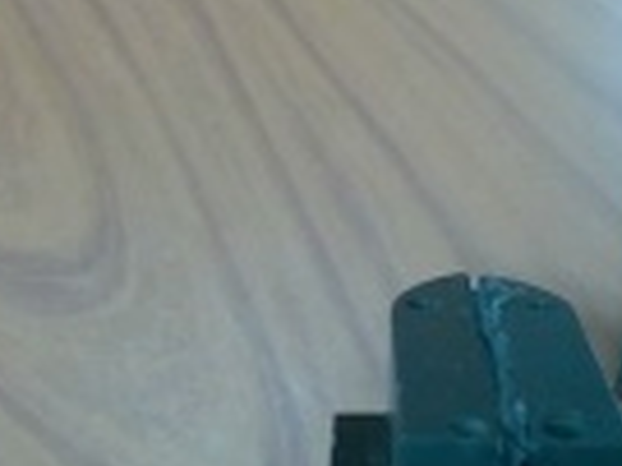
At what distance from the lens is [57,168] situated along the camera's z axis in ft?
0.507

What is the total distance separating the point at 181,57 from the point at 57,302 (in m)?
0.040

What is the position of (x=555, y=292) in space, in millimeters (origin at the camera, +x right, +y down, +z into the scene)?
(27, 7, 110)

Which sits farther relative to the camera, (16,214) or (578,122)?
(16,214)

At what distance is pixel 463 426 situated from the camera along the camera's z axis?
7.6 centimetres

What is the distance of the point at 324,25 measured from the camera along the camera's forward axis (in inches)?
5.51

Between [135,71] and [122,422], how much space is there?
53 millimetres

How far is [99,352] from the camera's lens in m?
0.139

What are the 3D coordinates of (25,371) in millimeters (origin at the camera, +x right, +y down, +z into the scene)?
(-40, 20, 145)

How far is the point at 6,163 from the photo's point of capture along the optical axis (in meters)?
0.160

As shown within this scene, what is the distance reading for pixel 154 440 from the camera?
131mm

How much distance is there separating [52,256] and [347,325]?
0.050 metres

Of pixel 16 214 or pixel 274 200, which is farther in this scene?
pixel 16 214

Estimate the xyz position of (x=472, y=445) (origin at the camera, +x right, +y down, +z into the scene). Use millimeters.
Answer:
(12, 16, 74)

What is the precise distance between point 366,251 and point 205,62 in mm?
42

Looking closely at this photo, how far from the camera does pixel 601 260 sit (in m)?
0.110

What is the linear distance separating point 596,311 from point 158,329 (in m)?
0.060

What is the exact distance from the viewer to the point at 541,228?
11.5 centimetres

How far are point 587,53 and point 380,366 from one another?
1.78 inches

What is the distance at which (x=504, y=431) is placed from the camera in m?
0.076
